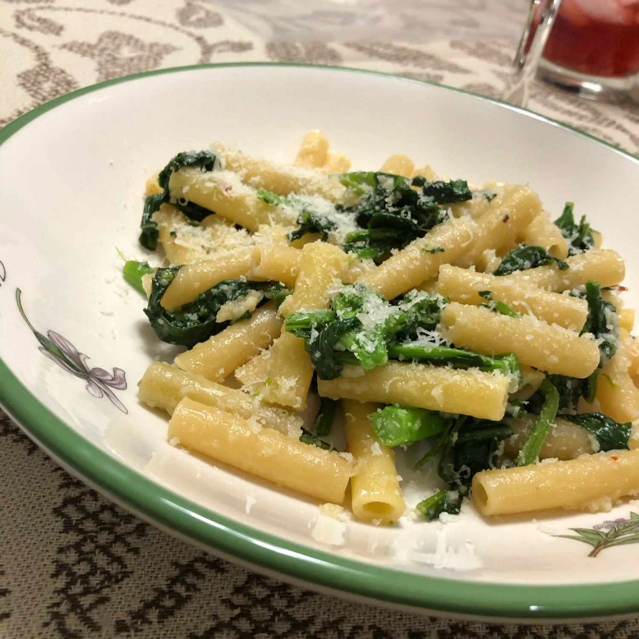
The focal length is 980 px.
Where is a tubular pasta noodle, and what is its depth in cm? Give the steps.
Pixel: (425, 388)
Edges: (317, 381), (507, 394)
Span in the image = sqrt((507 - 317)^2 + (394 - 381)^2) = 190 px
Actual span ≈ 5.0 cm
Depth = focal length * actual span / span in the image = 980 * 5.0 / 190 = 25.8 cm
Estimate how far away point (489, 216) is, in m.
0.312
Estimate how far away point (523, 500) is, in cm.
25.0
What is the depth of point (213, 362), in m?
0.277
